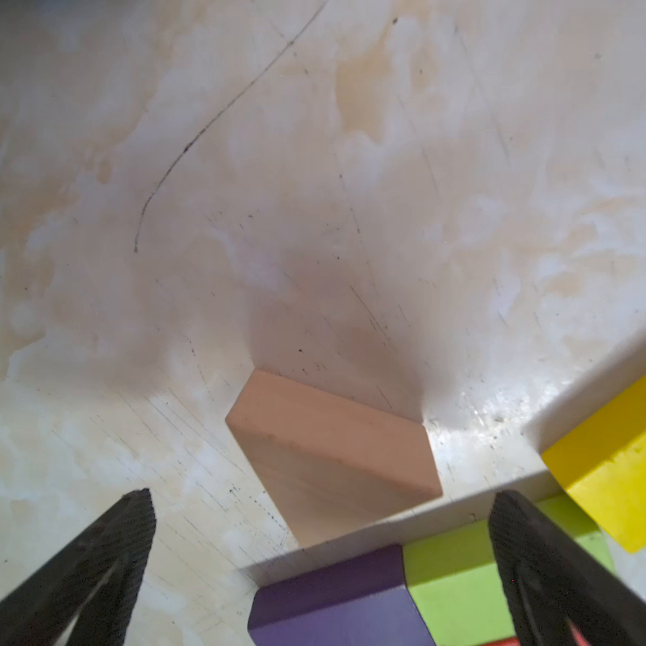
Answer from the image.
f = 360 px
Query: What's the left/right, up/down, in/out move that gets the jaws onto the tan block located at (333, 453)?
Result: Using the gripper's own axes, the move from the fingertips to the tan block located at (333, 453) is 5 mm to the right, 16 mm up and 5 mm forward.
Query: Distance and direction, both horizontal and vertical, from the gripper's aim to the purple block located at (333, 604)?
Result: For a straight-on approach to the purple block located at (333, 604), shift the end effector 6 mm to the right and 51 mm down.
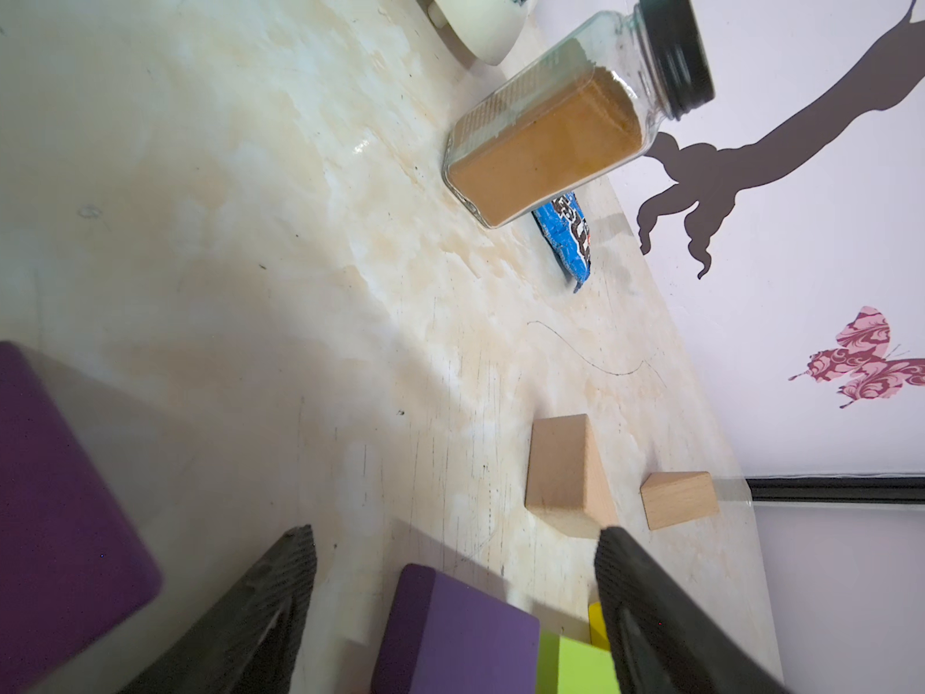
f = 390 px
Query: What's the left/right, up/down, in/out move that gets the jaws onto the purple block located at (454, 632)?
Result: Using the gripper's own axes, the move from the fingertips to the purple block located at (454, 632) is 2 mm to the right, 37 mm down and 2 mm forward.
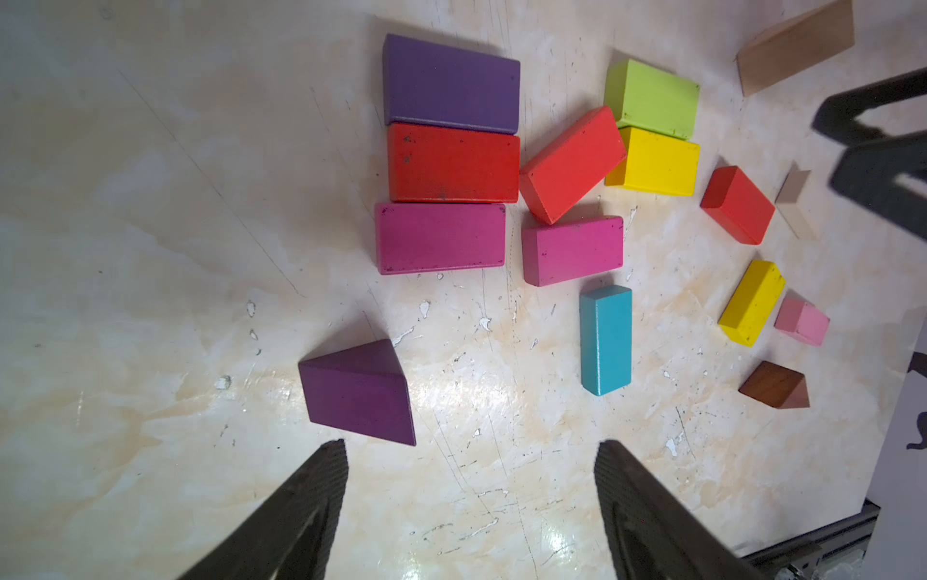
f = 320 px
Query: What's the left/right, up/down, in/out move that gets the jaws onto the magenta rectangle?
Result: Using the gripper's own axes, the move from the fingertips to the magenta rectangle is 11 mm to the left, 37 mm up and 77 mm forward.
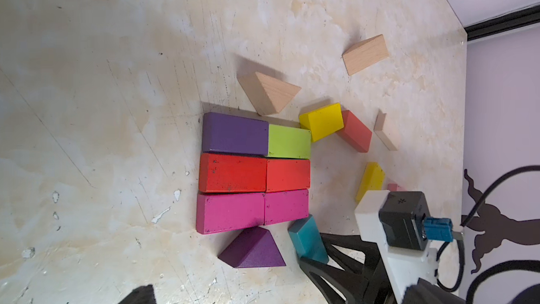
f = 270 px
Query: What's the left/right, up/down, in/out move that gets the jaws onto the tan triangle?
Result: Using the gripper's own axes, the move from the fingertips to the tan triangle is 4 mm to the left, 23 mm up and 172 mm forward.
